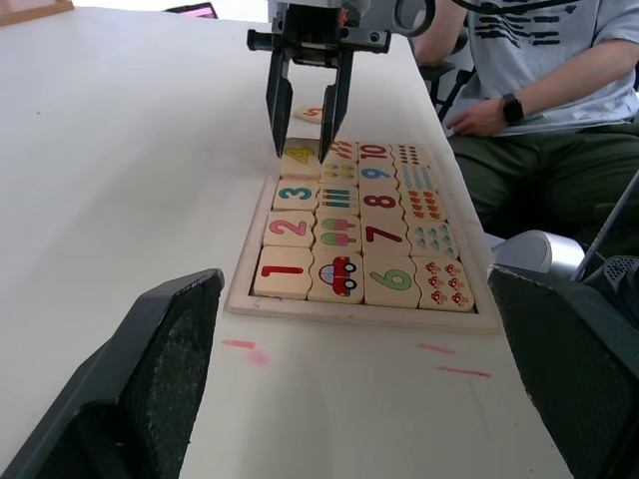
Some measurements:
Tell me the distance from the viewpoint to the spot at (451,357). Roughly is fine.
~18 cm.
I need to know: is the spot at (114,207) over 10 cm from the camera? Reply YES or NO.
YES.
How far away from the viewer does the spot at (166,245) sit? Roughly is fine.
~22 cm.
The spot at (310,239) is how far from the spot at (114,207)? Roughly is fine.
~13 cm.
What is the depth value of the spot at (310,239)? Roughly is fine.
~23 cm.
